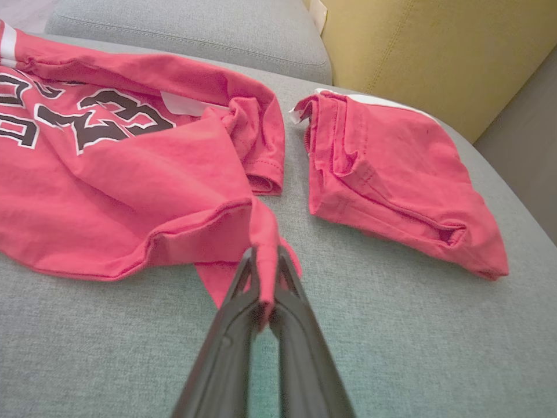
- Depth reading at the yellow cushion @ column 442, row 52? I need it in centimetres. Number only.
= 49
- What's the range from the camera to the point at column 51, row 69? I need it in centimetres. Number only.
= 21
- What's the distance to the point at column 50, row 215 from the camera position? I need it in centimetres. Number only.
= 14
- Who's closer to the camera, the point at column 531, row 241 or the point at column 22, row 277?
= point at column 22, row 277
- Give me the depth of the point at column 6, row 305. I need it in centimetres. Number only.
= 12
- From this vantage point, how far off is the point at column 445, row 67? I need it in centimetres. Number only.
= 51
